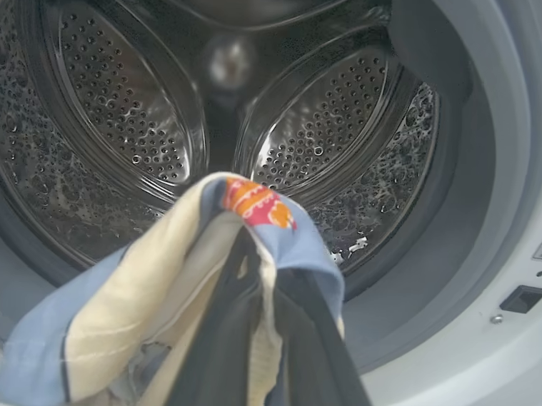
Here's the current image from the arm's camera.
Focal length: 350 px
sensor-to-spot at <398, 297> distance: 23.0 cm
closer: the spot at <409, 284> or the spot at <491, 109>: The spot at <491, 109>
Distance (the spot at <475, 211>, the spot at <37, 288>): 31.1 cm
